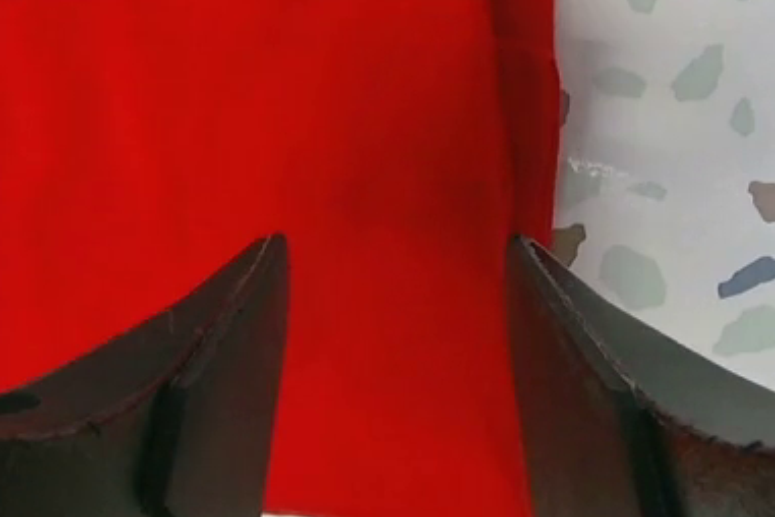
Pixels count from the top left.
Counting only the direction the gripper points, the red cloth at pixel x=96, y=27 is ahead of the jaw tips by 0.067 metres.
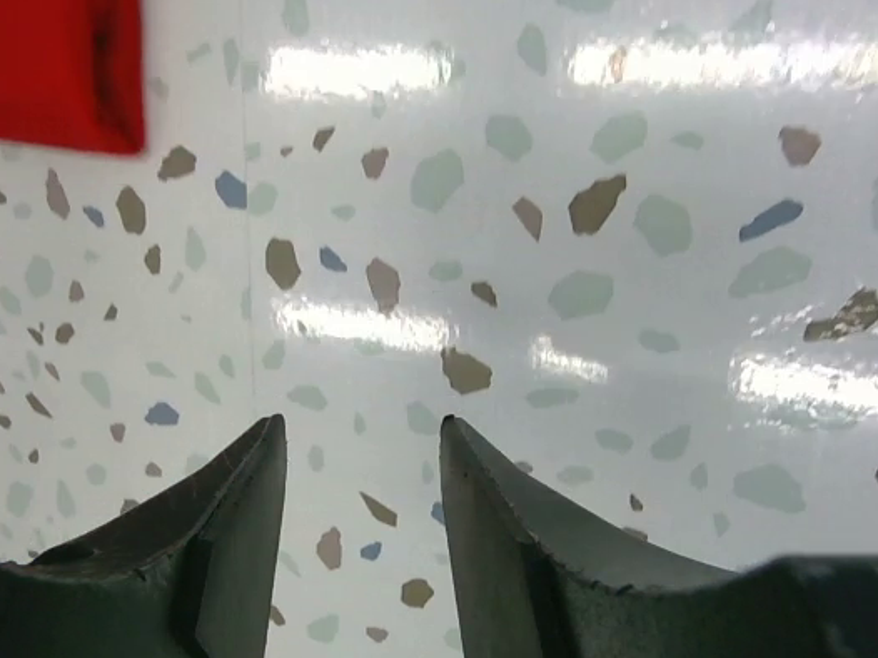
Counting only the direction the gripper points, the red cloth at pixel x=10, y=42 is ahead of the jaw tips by 0.173 metres.
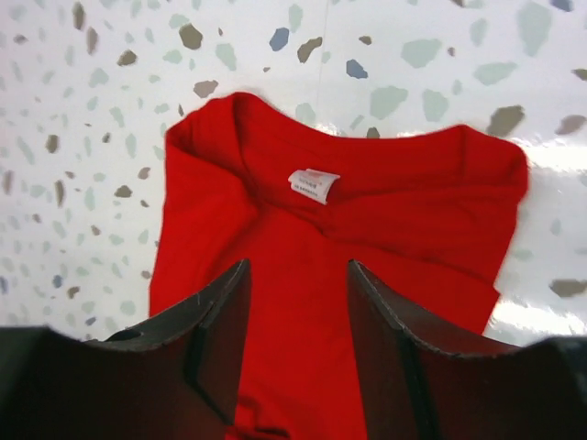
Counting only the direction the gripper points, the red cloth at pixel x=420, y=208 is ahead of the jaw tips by 0.064 metres.
